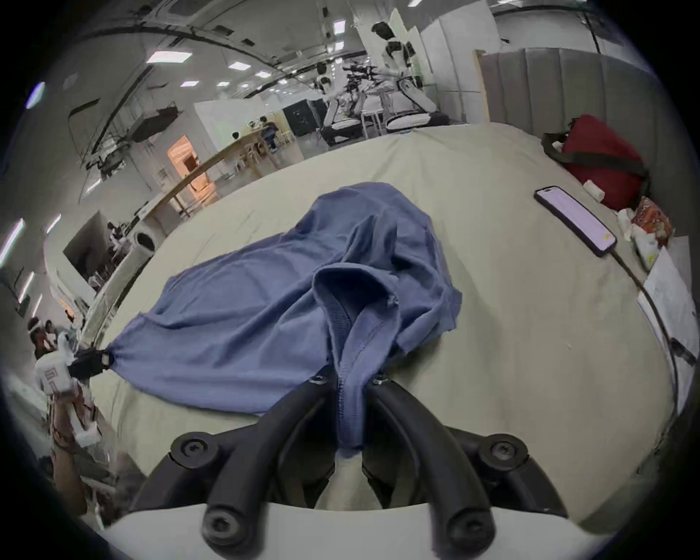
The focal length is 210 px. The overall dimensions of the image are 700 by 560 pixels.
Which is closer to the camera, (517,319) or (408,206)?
(517,319)

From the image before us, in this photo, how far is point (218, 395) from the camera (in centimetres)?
16.7

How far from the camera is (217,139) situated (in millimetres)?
4750

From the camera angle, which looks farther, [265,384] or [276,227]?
[276,227]

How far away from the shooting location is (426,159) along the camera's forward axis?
1.409 feet

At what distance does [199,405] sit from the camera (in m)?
0.166

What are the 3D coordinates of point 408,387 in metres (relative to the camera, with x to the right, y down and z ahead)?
(0.047, 0.086, 0.147)

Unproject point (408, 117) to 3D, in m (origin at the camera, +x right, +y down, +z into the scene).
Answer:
(0.621, -1.733, 1.698)

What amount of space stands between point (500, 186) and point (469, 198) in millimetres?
83

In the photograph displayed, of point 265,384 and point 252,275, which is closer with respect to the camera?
point 265,384

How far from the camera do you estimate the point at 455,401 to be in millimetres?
127

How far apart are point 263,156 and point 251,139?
202.50 inches

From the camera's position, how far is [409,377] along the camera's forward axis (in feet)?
0.500

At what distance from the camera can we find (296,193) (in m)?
0.515

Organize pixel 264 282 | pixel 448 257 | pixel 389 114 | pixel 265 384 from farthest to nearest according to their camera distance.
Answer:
1. pixel 389 114
2. pixel 264 282
3. pixel 448 257
4. pixel 265 384

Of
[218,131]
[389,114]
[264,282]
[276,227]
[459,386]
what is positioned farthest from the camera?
[218,131]

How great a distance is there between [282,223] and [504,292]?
0.400m

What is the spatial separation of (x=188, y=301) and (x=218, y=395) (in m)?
0.214

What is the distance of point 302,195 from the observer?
481 millimetres

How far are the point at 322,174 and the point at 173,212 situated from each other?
9.504 ft

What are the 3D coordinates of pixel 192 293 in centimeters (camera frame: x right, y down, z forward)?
(-28.8, 2.4, 30.8)

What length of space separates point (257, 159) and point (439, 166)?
6.639 meters

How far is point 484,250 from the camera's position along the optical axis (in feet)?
0.683
